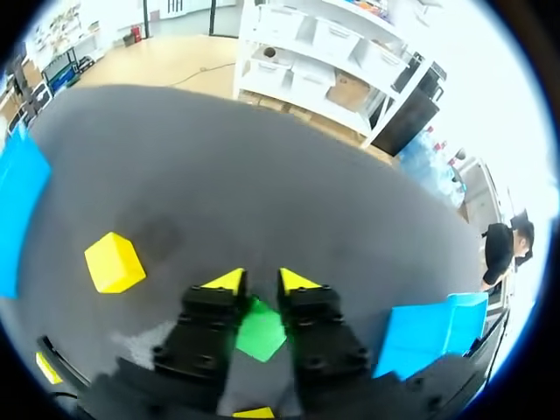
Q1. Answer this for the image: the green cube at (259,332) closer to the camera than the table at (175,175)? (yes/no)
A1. yes

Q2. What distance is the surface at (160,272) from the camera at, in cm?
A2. 11.0 centimeters

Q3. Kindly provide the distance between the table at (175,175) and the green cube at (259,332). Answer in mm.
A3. 134 millimeters

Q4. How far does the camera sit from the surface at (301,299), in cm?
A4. 7.4 centimeters

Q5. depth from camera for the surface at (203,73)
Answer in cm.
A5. 140.3 centimeters

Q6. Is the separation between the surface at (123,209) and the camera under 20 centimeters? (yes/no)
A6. yes

